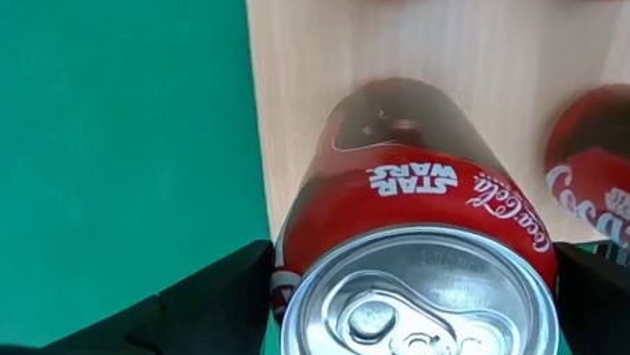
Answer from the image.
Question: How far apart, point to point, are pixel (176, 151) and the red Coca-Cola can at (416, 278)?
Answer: 186 mm

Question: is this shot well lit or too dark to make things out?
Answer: it's well lit, and things are easy to make out.

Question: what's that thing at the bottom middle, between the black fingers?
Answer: it's a red coca-cola can with star wars branding.

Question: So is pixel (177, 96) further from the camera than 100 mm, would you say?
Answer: Yes

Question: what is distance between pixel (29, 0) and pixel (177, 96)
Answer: 74 mm

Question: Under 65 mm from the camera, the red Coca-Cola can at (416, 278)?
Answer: No

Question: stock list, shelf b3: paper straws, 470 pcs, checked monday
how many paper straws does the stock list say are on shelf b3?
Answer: the list says 470 pcs.

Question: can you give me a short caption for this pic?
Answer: gripper holding a star wars coca-cola can

